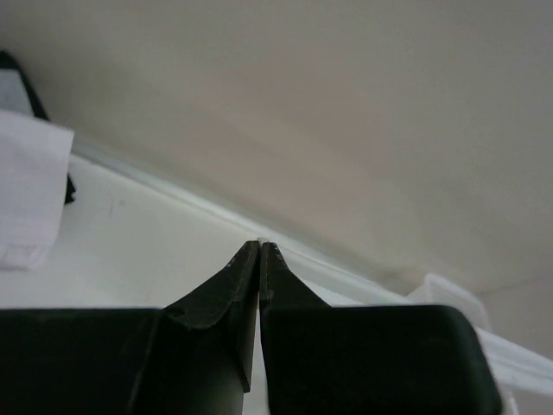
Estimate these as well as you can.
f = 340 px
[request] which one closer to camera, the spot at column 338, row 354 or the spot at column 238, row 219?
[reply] From the camera's viewpoint, the closer of the spot at column 338, row 354 and the spot at column 238, row 219 is the spot at column 338, row 354.
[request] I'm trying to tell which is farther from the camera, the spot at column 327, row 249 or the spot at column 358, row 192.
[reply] Of the spot at column 327, row 249 and the spot at column 358, row 192, the camera is farther from the spot at column 327, row 249.
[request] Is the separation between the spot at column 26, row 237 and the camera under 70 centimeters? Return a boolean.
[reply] True
